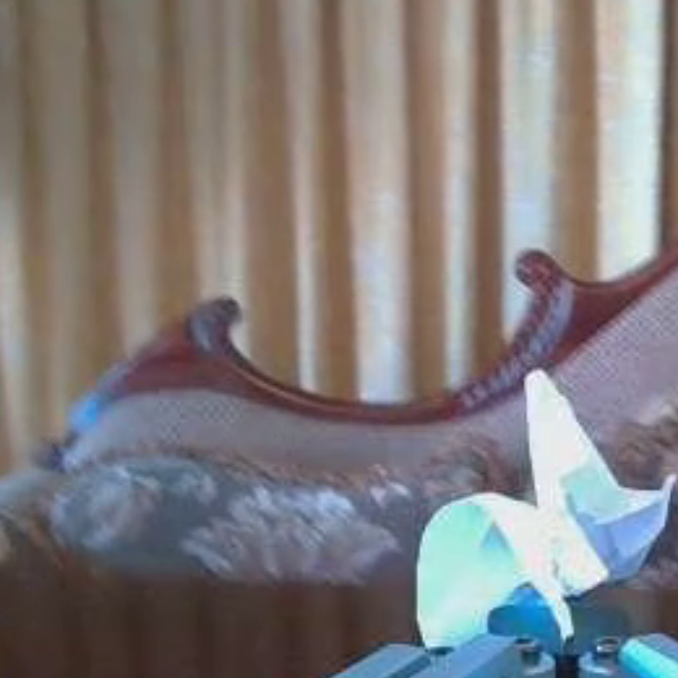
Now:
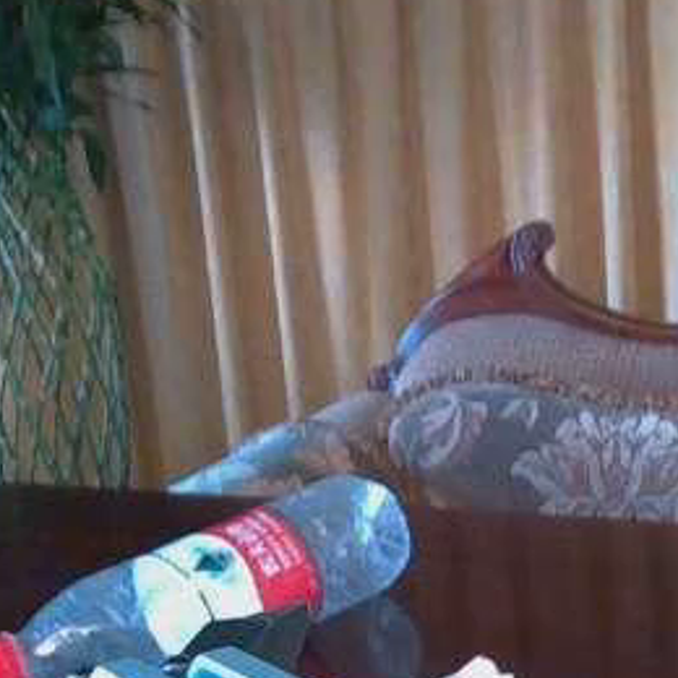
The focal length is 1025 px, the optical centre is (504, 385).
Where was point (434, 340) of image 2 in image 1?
[111, 414]
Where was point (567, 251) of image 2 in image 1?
[260, 330]
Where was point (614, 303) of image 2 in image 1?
[305, 382]
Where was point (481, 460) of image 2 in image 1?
[150, 537]
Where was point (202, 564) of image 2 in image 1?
out of view
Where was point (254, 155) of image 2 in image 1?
out of view
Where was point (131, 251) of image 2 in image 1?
out of view
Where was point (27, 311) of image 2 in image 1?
out of view
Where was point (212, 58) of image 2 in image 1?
out of view
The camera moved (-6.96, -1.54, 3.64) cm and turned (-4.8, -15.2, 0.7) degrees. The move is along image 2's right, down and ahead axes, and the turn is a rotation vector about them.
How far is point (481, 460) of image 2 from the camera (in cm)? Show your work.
Match in image 1: (150, 537)
Lens distortion: small
Corrected for the turn = (150, 537) rotated by (4.8, 15.2, -0.7) degrees = (438, 446)
Parallax in x = 438 - 481 = -43 px
Pixels from centre = 438 - 504 = -66 px
Depth = (focal length * move right - pixels from centre * move ahead) / parallax = (1025 * (-6.96) - (-66) * 3.64) / (-43) = (-7134 - (-240.24)) / (-43) = -6893.76 / (-43) = 160.3 cm
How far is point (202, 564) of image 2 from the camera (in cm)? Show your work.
Match in image 1: out of view, so can't triangulate
Depth ~ 43.8 cm
